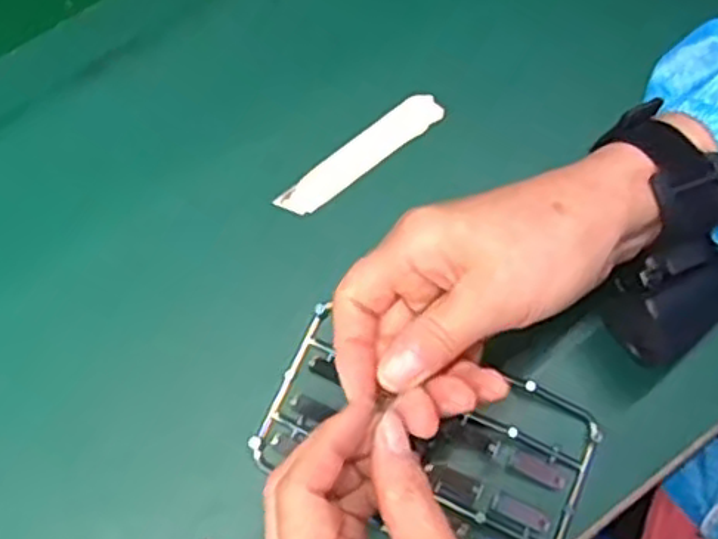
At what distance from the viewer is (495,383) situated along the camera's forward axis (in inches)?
13.11

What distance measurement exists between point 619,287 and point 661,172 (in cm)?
6.6

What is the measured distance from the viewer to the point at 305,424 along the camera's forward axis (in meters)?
0.41

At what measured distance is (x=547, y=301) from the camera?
0.32 meters

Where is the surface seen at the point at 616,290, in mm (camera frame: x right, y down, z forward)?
(117, 8, 381)

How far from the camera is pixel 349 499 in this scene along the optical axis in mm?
346

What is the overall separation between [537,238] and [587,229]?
0.02 metres

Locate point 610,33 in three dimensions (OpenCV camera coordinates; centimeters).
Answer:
(19.3, -18.1, 61.3)

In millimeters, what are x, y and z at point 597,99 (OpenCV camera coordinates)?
(181, -130, 617)

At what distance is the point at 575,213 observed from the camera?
0.32 metres

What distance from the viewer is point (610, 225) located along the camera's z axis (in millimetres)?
318

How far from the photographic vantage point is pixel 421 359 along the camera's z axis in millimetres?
330

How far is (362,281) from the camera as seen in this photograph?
0.34m

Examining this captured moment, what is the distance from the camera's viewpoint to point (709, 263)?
362mm
